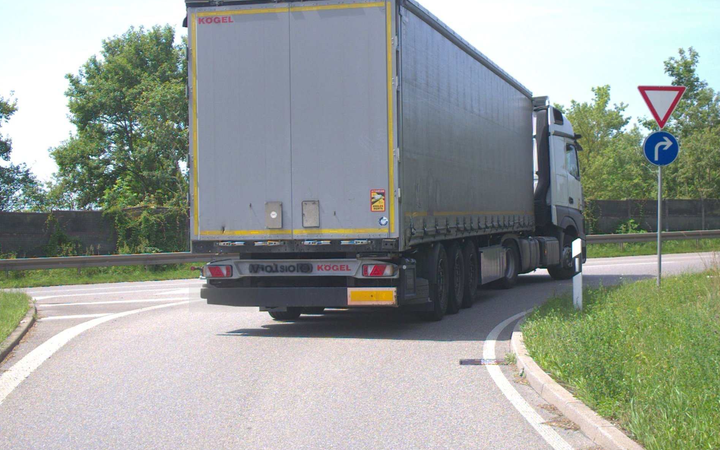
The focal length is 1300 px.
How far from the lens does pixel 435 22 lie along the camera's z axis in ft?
52.4

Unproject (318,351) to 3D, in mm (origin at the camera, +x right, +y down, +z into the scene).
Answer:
(-439, 1324, 13720)

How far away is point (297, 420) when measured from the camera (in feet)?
30.6

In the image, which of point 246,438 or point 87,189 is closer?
point 246,438

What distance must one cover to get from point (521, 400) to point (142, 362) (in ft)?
13.7

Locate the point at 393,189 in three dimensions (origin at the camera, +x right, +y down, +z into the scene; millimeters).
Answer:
(376, -392, 14444)

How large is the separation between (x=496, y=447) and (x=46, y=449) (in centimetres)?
287

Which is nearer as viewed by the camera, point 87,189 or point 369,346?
point 369,346

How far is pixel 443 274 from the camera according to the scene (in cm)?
1674

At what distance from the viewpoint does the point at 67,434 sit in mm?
8774

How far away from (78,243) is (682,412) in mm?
30072

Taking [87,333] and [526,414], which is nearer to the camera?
[526,414]

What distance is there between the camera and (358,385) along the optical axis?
11.1 meters

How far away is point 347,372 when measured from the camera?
12.0 m

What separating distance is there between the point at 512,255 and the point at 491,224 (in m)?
2.92

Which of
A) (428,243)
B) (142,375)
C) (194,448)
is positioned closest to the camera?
(194,448)

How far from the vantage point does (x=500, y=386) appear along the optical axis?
11024mm

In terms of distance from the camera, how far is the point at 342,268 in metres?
14.9

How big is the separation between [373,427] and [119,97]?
42.2m

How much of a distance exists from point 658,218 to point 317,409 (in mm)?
41099

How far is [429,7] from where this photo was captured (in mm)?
14468

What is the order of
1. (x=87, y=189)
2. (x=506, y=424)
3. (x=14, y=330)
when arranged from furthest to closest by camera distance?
1. (x=87, y=189)
2. (x=14, y=330)
3. (x=506, y=424)

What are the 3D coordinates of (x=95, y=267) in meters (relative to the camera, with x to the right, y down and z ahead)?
(-7.37, 1.18, 36.32)
